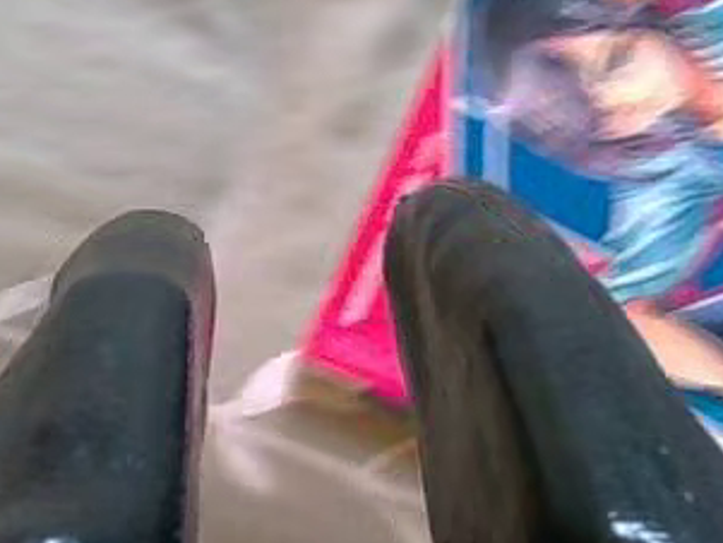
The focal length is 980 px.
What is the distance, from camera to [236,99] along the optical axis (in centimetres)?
23.8

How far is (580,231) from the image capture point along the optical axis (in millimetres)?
194

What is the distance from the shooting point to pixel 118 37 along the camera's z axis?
0.783ft

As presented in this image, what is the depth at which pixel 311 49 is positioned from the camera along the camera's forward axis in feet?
0.78

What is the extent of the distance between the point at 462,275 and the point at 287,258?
159mm

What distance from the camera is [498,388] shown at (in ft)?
0.22

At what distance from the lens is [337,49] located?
0.24 m

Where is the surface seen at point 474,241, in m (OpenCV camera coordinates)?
(0.009, -0.002, 0.083)

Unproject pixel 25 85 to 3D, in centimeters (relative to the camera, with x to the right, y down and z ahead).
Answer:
(-8.5, -4.6, 23.8)

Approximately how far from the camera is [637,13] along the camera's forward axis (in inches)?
8.22

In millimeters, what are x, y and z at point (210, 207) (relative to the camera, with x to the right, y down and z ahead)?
(-38, -15, 237)

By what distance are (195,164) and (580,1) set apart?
3.76 inches

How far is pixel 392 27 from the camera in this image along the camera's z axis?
0.782 ft

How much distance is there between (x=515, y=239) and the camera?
0.269ft
